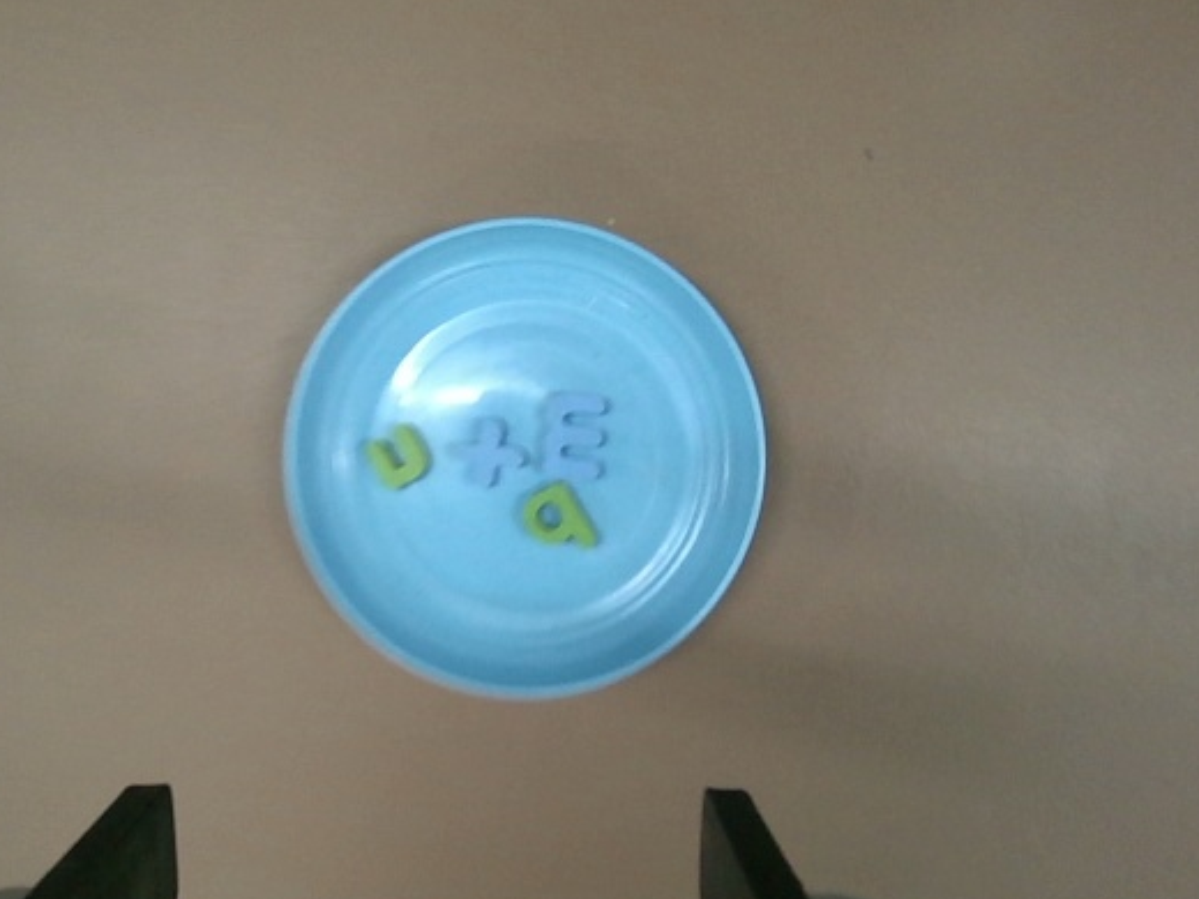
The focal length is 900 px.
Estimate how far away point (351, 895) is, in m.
0.430
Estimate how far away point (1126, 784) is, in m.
0.392
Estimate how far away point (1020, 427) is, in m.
0.379
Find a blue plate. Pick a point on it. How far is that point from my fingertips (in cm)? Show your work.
Where the fingertips would meet: at (437, 838), depth ≈ 16.4 cm
Blue plate: at (524, 462), depth ≈ 38.9 cm
Forward = object depth - fingertip depth = 38.9 - 16.4 = 22.5 cm
Right of the fingertips ≈ 2.4 cm
Down from the fingertips ≈ -7.9 cm
Total distance = √(forward² + right² + down²) = √(22.5² + 2.4² + (-7.9)²) = 24.0 cm
